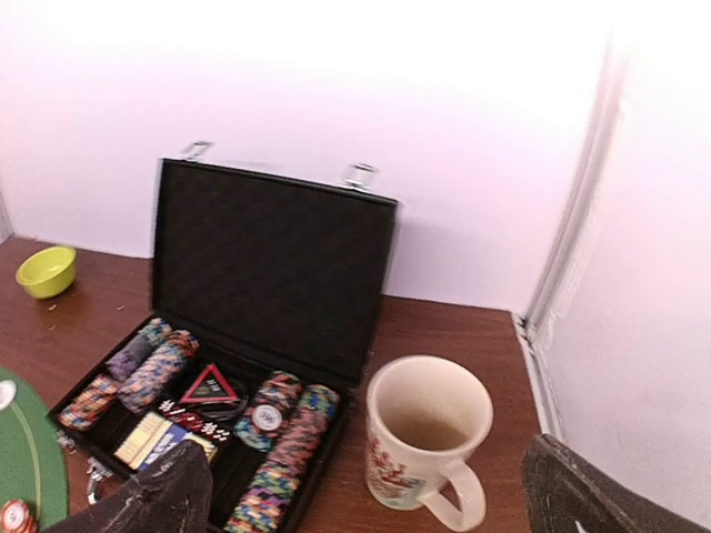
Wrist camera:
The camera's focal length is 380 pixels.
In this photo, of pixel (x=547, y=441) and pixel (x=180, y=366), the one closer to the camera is pixel (x=547, y=441).
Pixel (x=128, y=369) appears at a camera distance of 37 centimeters.
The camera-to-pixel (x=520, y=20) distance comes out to 37 centimeters.
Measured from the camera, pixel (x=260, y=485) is 28 centimeters away.
